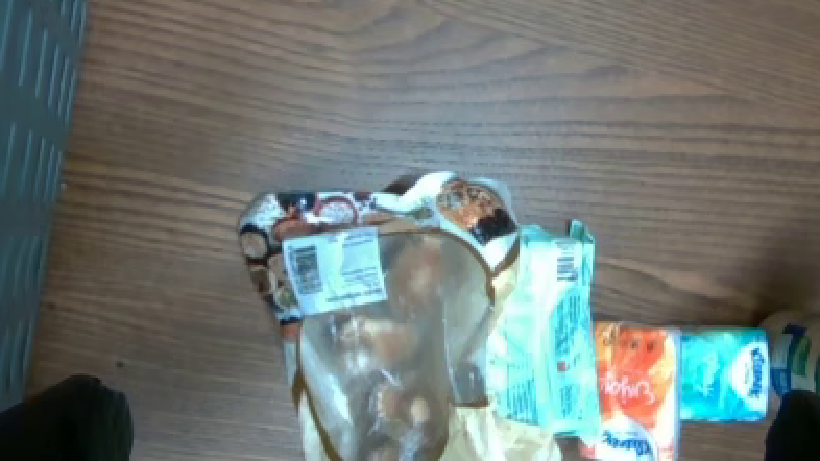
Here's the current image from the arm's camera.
> Relative to the teal packet at pixel (725, 353), which way is the white barcode label at pixel (336, 274) in the photo: right or left?
left
> On screen, must the white barcode label at pixel (336, 274) move down or up to reach the teal packet at pixel (725, 353)?
down
> Does the white barcode label at pixel (336, 274) measure more than 20 mm in width? Write 1 for yes and 0 for no.
1
